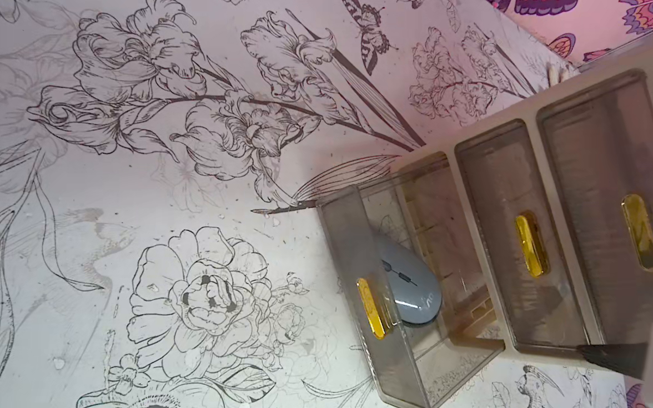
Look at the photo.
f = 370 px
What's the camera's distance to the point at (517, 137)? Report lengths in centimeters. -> 27.4
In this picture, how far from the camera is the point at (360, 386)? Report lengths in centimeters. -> 34.1
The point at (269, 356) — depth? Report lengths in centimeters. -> 30.0
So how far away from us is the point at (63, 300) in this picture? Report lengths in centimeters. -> 23.6
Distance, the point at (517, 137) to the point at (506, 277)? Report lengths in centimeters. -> 11.0
